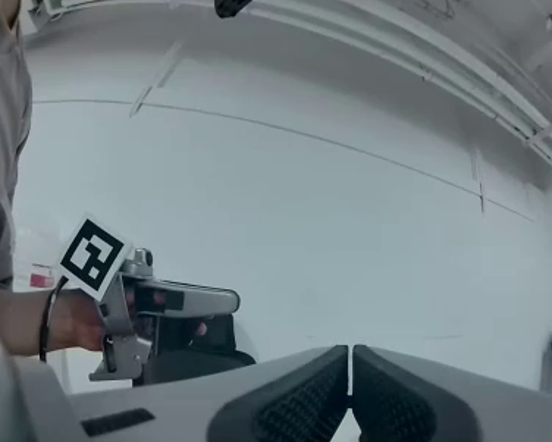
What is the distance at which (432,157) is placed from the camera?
50.78 inches

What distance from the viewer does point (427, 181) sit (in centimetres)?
122.3

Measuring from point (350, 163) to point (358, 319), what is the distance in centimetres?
86.4

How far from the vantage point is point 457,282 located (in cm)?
101.8

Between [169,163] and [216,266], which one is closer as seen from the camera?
[216,266]

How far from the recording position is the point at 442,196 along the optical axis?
3.930 ft

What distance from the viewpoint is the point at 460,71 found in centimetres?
100.0

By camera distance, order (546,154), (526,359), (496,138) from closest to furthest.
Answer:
1. (526,359)
2. (546,154)
3. (496,138)

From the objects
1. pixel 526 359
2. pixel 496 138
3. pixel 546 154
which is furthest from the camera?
pixel 496 138

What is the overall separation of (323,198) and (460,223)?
3.205 feet

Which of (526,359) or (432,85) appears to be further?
(432,85)

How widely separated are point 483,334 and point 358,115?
5.685 feet

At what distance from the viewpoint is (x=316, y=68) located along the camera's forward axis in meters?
1.463

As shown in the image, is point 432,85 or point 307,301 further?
point 432,85

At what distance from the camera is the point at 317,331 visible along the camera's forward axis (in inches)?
37.22

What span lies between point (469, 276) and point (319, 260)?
3.357ft

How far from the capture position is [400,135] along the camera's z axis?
132.4 centimetres

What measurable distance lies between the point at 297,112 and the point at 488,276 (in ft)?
5.614

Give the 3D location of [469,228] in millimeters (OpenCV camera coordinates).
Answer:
(1301, 26, 1136)

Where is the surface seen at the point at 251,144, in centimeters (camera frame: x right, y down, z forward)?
(-14.0, -40.7, 122.1)

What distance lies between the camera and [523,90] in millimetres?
1054

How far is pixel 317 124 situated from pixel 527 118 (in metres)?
1.734

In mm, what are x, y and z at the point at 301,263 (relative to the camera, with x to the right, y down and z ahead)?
(116, 200, 1041)
